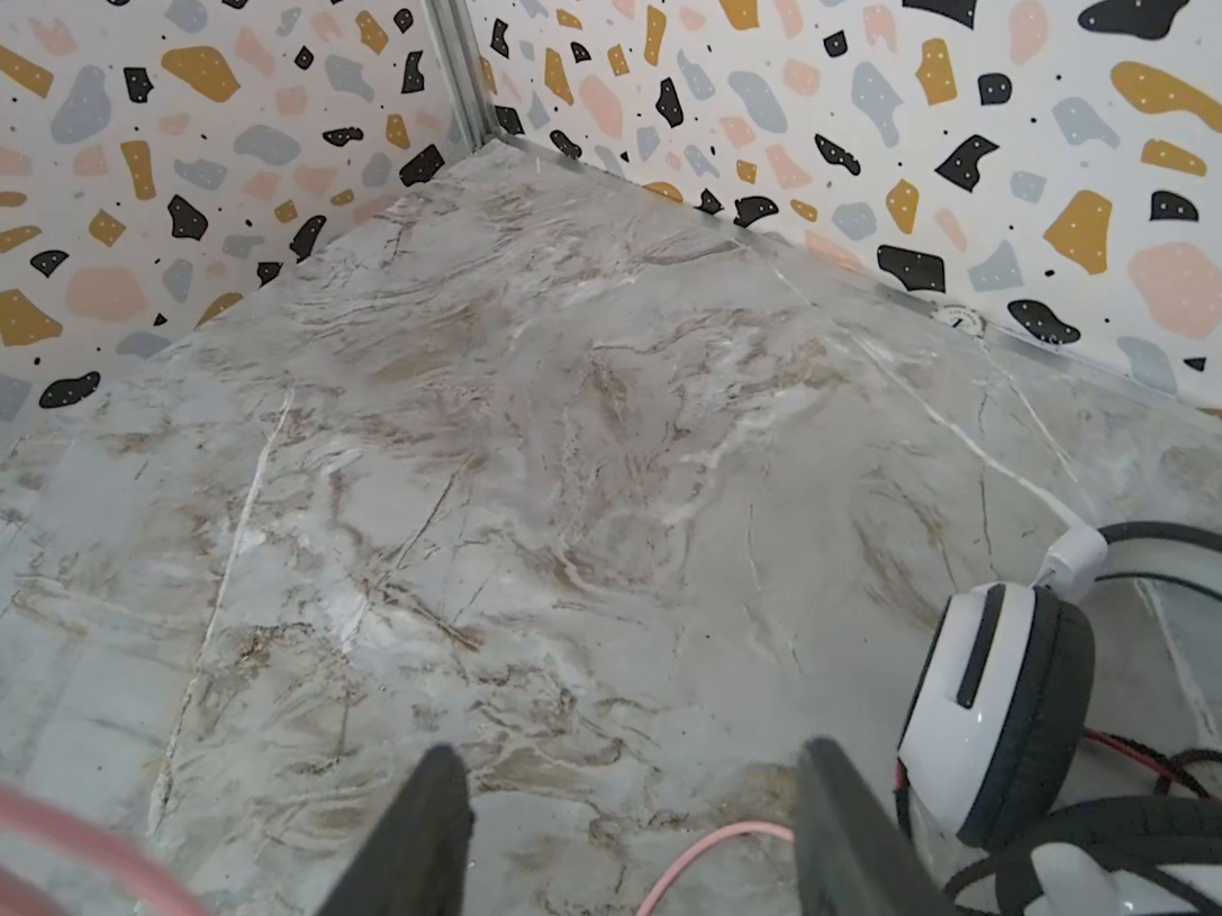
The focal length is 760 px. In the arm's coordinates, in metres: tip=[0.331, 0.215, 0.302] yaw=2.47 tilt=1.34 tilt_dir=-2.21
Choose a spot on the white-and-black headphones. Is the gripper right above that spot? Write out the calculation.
White-and-black headphones: at (1169, 914)
Spot straight below the gripper: below the image
Offset right in the image ~ 0.140 m
Offset up in the image ~ 0.030 m
Image right, in the arm's axes = (cos(yaw), sin(yaw)) = (cos(2.47), sin(2.47)) = (-0.783, 0.622)
Image up, in the arm's axes = (-sin(yaw), cos(yaw)) = (-0.622, -0.783)
Move = offset right * image right + offset up * image up = 0.140 * (-0.783, 0.622) + 0.030 * (-0.622, -0.783) = (-0.128, 0.064) m
Goal = tip + move = (0.331, 0.215) + (-0.128, 0.064) = (0.203, 0.279) m
Distance to move = sqrt((-0.128)**2 + 0.064**2) = 0.143 m
Lined up (within 0.02 m)? 0.143 >= 0.02, so no
